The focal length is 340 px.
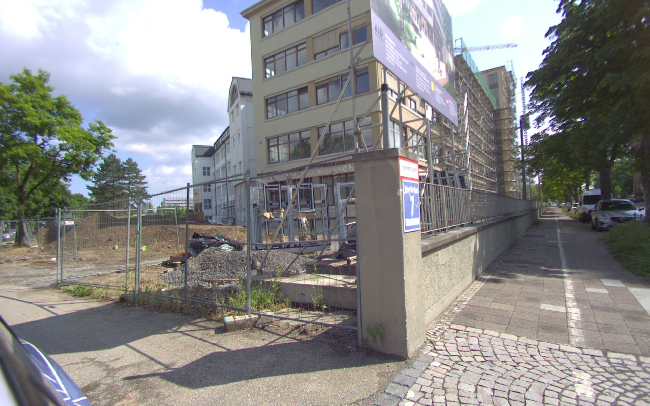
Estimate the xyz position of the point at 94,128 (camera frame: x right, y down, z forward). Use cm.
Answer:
(-1605, -506, 2408)

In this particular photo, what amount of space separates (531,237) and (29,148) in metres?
29.4

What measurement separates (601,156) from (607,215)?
353cm

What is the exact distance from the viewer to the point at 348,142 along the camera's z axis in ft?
111

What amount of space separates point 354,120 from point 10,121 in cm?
3056

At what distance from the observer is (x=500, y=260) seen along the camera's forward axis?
836 cm

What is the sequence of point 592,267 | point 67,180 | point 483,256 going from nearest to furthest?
1. point 483,256
2. point 592,267
3. point 67,180

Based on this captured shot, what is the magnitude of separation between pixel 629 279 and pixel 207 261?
31.9 feet

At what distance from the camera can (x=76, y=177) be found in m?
25.0

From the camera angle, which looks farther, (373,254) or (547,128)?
(547,128)

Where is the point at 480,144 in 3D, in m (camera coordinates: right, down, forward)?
(27.44, -9.51, 57.54)

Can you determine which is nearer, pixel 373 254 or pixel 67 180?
pixel 373 254

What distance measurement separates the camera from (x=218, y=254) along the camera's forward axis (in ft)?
33.7

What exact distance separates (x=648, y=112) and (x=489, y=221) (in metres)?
6.69

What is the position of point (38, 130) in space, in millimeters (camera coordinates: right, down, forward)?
(-17671, -4332, 21207)

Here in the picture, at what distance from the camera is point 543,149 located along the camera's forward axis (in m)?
21.1

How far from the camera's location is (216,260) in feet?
31.2

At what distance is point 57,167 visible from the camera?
80.3 ft

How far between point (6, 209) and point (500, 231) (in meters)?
73.0

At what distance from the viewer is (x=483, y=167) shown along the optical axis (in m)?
56.9

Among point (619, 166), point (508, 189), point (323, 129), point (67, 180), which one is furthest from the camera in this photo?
point (508, 189)

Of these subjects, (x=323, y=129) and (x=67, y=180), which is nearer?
(x=323, y=129)

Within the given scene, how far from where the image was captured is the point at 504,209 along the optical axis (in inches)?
445
